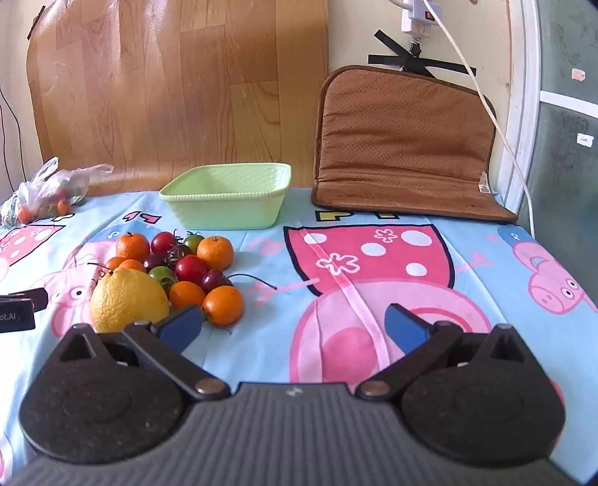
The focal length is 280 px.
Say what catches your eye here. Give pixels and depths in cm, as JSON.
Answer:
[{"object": "empty light-green basket", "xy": [228, 196], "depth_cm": 31.0}, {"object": "brown cushion", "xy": [404, 146], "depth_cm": 47.7}, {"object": "big yellow citrus", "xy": [129, 301], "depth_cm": 16.4}]

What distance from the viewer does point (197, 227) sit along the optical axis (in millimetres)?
350

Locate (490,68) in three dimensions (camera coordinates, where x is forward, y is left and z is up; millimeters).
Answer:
(384, -414, 355)

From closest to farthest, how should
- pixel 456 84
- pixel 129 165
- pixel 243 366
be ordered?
pixel 243 366 < pixel 456 84 < pixel 129 165

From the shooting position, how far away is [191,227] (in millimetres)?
351

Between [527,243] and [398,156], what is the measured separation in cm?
28.6

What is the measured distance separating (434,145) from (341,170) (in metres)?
0.193

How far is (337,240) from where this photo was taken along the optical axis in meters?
0.323

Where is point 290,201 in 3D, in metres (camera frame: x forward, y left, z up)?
(0.439, 0.001, 0.061)

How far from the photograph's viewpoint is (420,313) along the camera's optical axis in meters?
0.213

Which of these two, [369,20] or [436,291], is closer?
[436,291]

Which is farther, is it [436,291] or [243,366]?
[436,291]

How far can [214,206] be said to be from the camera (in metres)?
0.322

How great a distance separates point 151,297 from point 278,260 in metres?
0.142

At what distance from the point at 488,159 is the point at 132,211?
70.2cm

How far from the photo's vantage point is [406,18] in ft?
1.116

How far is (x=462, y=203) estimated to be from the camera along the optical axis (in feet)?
1.366

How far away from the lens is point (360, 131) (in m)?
0.467
